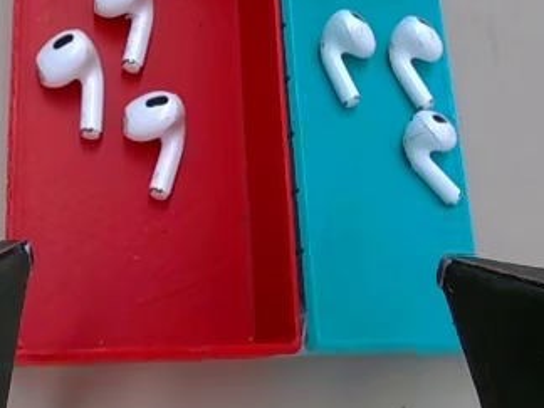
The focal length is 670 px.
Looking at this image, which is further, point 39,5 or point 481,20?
point 481,20

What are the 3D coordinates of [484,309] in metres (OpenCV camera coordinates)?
(0.028, 0.014, 0.093)

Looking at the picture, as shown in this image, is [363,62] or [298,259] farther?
[363,62]

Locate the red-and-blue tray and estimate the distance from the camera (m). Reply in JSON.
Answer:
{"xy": [286, 229], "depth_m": 0.176}

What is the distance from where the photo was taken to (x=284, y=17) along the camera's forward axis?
196 millimetres

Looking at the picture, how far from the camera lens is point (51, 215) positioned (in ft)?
0.592

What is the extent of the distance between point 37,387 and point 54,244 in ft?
0.127

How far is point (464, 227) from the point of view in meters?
0.224

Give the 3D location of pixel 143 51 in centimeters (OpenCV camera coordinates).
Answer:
(-3.9, -4.6, 19.9)

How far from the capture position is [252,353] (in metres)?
0.160

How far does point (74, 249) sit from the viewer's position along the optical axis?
0.590 feet

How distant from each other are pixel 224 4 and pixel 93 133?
66mm

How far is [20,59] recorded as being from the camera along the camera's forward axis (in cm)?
19.2

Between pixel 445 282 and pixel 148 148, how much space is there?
0.379 ft

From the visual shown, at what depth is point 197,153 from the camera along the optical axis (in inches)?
7.88

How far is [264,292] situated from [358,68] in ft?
0.289

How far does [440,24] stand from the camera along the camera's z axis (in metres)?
0.245
